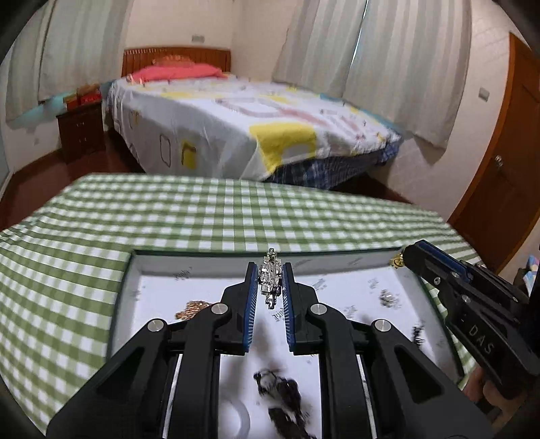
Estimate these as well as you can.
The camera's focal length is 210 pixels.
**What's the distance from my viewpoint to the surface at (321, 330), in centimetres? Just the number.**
6.7

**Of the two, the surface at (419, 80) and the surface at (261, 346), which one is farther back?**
surface at (419, 80)

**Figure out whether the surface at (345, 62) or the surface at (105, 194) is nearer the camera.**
surface at (105, 194)

